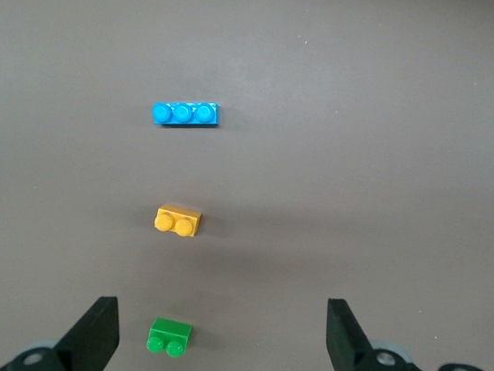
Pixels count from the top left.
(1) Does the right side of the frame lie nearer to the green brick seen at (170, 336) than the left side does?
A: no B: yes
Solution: A
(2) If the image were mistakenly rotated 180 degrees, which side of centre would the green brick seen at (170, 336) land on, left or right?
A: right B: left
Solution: A
